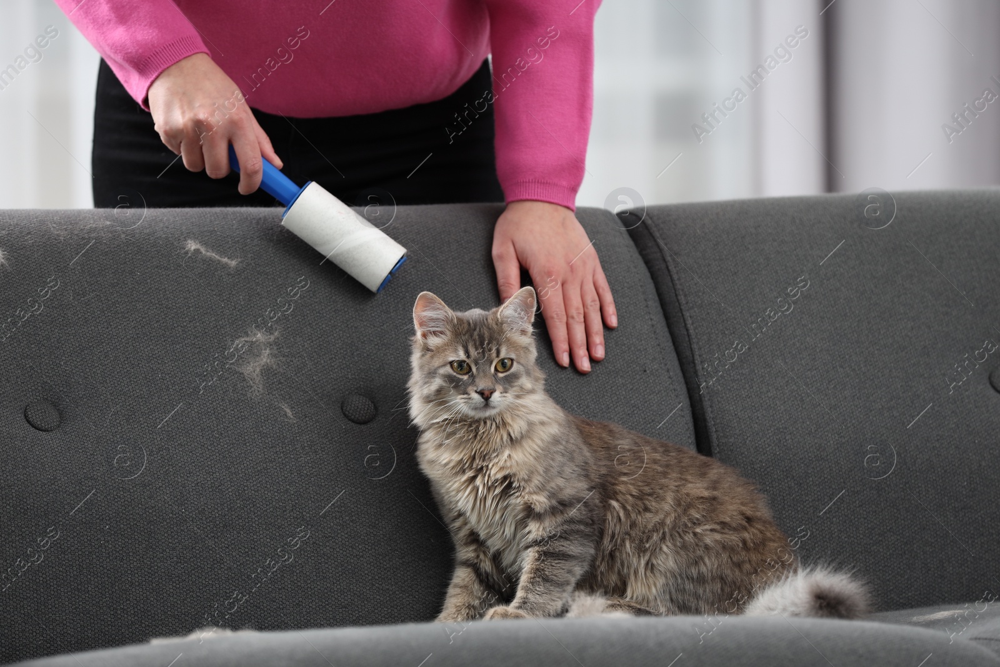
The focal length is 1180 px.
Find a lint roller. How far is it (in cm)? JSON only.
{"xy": [333, 228], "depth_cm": 110.0}
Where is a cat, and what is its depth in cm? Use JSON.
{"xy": [583, 494], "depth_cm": 104.5}
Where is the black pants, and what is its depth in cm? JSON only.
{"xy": [308, 153], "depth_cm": 125.9}
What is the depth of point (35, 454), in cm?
99.8
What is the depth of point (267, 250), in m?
1.14
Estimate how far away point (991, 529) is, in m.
1.15
